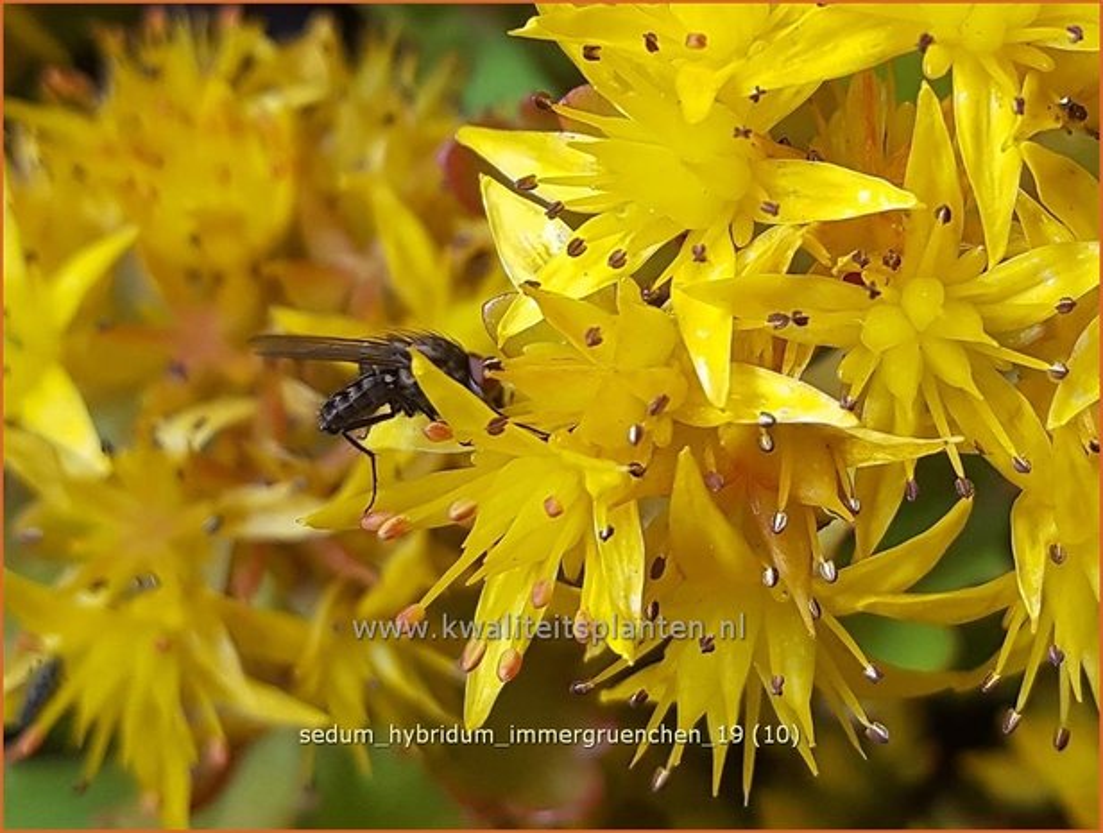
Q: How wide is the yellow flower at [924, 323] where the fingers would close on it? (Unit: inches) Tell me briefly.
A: The estimated width of the yellow flower at [924, 323] is 0.5 inches.
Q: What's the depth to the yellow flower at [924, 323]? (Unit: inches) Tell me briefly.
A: Looking through the camera, the yellow flower at [924, 323] is about 2.7 inches away.
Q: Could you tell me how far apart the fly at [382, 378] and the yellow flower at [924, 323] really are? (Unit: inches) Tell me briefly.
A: The distance from the fly at [382, 378] to the yellow flower at [924, 323] is 0.7 inches.
